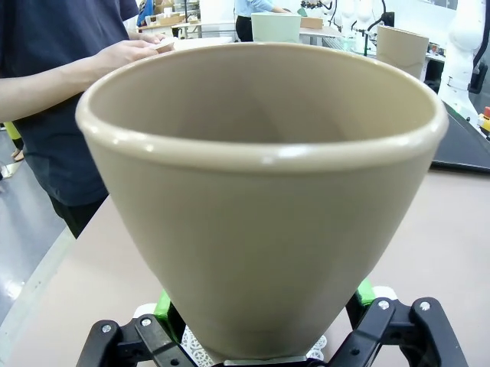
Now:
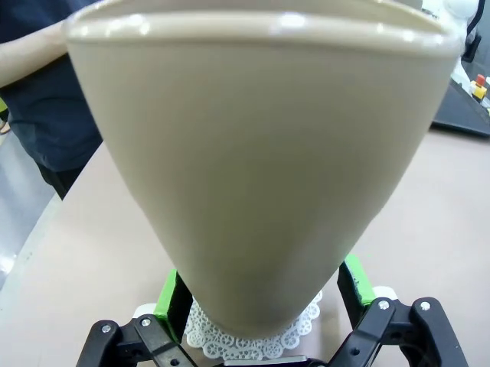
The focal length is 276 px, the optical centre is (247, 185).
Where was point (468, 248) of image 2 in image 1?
[472, 288]
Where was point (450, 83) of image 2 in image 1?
[457, 121]
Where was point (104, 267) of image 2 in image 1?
[111, 305]
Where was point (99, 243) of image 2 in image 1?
[107, 282]
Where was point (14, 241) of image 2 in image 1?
[23, 269]
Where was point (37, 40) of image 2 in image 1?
[54, 77]
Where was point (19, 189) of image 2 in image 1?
[31, 218]
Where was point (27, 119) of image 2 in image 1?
[42, 152]
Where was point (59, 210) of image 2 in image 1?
[71, 246]
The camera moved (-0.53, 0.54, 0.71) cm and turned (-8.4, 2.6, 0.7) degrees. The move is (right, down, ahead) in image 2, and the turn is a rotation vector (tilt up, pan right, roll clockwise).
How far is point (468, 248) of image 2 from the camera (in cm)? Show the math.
In image 1: (472, 288)
Lens distortion: too large to triangulate
Estimated depth ≈ 18.0 cm
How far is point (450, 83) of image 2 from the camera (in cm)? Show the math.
In image 1: (457, 121)
Lens distortion: too large to triangulate
Estimated depth ≈ 43.5 cm
